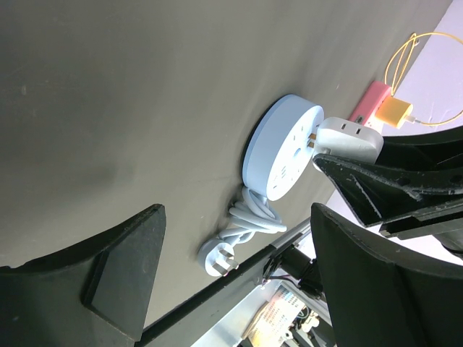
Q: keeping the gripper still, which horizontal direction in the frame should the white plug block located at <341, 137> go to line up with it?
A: Left.
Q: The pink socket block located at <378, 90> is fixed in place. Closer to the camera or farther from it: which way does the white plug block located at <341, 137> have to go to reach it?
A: Farther.
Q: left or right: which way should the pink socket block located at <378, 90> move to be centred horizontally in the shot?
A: Left.
